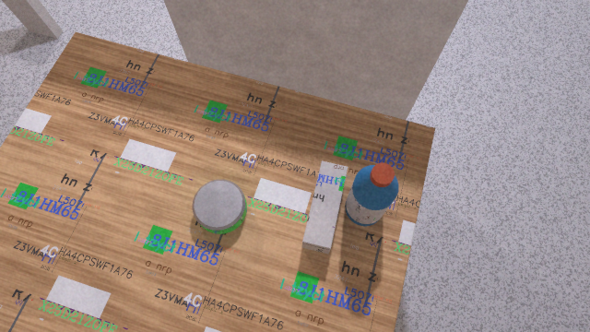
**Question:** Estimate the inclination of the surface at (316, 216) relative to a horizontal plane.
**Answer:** about 0°

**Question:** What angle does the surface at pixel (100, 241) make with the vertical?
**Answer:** about 90°

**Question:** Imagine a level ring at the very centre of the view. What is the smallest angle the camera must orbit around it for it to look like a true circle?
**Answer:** about 22°

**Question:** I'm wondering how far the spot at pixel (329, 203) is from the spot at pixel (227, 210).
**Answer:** about 16.2 centimetres

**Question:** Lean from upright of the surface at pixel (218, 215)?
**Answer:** about 90°

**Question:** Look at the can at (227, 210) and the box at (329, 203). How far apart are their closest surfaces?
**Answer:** about 10.2 centimetres

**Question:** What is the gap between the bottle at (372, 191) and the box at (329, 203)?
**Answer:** about 1.0 centimetres

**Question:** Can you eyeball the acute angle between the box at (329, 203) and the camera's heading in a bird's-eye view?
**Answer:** about 14°

